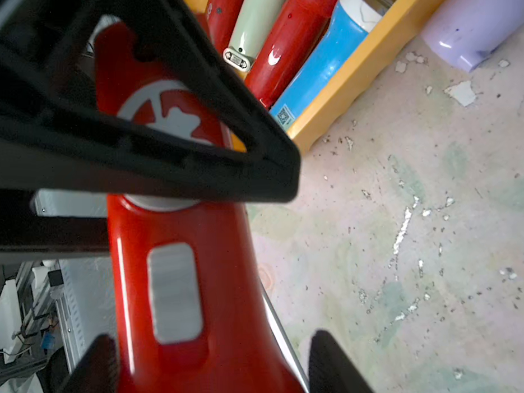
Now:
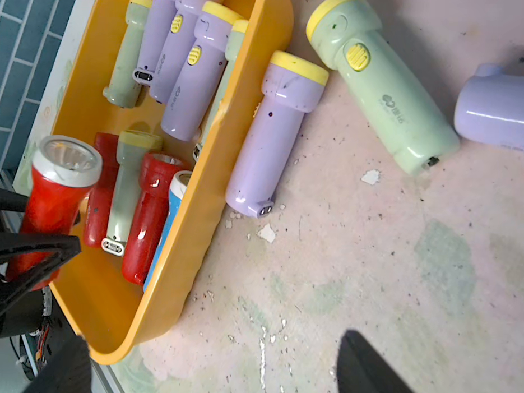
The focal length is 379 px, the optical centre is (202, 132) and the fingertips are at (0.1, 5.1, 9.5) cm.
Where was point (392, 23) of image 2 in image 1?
out of view
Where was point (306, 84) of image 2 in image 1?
out of view
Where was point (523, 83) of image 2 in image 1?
out of view
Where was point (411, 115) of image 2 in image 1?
out of view
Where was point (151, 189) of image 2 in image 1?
out of view
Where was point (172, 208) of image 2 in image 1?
[333, 31]
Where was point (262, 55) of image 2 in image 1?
out of view
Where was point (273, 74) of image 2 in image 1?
out of view
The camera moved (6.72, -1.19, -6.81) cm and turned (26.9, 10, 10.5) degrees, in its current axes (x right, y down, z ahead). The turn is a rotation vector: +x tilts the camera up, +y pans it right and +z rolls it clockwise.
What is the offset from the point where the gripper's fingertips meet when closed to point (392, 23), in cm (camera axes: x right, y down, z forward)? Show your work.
In image 1: out of view, so can't triangulate
Estimated depth ≈ 27.7 cm
Right of the camera ≈ 13.9 cm
Down from the camera ≈ -7.4 cm
Offset = (right, down, depth) - fingertips = (13.9, -7.4, 27.7) - (0.1, 5.1, 9.5) = (13.8, -12.5, 18.2) cm
Between the fingers? no
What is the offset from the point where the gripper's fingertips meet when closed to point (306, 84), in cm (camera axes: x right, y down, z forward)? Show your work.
In image 1: out of view, so can't triangulate
Estimated depth ≈ 27.6 cm
Right of the camera ≈ 7.6 cm
Down from the camera ≈ -3.3 cm
Offset = (right, down, depth) - fingertips = (7.6, -3.3, 27.6) - (0.1, 5.1, 9.5) = (7.5, -8.4, 18.1) cm
Between the fingers? no
